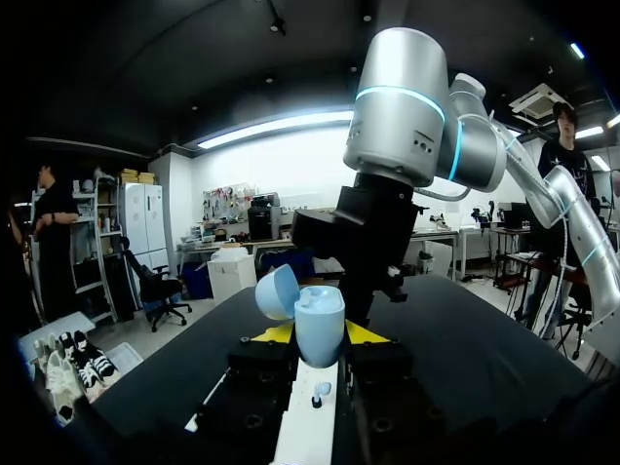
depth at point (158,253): 8.9ft
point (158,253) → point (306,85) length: 11.8ft
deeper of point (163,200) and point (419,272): point (163,200)
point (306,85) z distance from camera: 8.7ft
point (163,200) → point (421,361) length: 13.1ft
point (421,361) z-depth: 0.7ft
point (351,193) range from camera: 0.6ft
